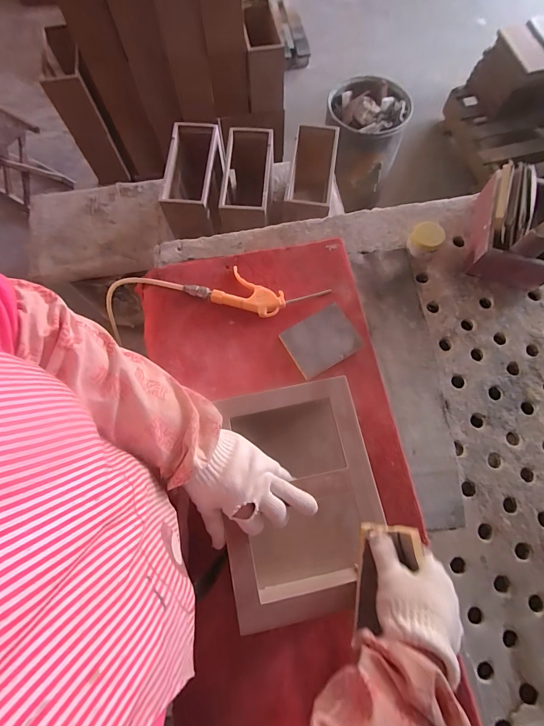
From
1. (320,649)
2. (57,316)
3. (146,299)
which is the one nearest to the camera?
(57,316)

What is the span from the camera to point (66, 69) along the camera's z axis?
46.61 inches

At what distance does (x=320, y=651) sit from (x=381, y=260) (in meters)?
0.651

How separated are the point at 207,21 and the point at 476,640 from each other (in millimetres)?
1597

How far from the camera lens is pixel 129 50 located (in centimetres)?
108.8

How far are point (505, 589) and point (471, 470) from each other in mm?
171

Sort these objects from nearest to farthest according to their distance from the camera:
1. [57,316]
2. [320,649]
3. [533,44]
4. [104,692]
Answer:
1. [104,692]
2. [57,316]
3. [320,649]
4. [533,44]

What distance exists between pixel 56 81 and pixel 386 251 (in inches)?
47.29

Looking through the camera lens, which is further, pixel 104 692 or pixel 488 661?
pixel 488 661

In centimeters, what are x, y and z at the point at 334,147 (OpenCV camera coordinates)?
(17.6, -60.4, 95.3)

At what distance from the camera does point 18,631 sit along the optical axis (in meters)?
0.151

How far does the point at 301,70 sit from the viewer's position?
1.867 meters

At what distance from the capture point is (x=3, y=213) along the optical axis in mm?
1688

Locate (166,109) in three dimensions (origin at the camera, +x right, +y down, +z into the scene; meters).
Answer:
(-0.389, -0.934, 1.257)

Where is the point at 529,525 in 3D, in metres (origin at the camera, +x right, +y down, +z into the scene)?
(0.405, 0.257, 0.517)

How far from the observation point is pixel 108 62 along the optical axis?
111.5cm

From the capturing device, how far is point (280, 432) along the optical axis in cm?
53.9

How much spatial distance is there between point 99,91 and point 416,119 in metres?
1.473

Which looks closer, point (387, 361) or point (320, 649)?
point (320, 649)

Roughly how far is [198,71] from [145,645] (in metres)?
1.501

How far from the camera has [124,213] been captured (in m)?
1.118

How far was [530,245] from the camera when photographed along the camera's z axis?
1.825 feet

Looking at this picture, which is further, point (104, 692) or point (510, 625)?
point (510, 625)
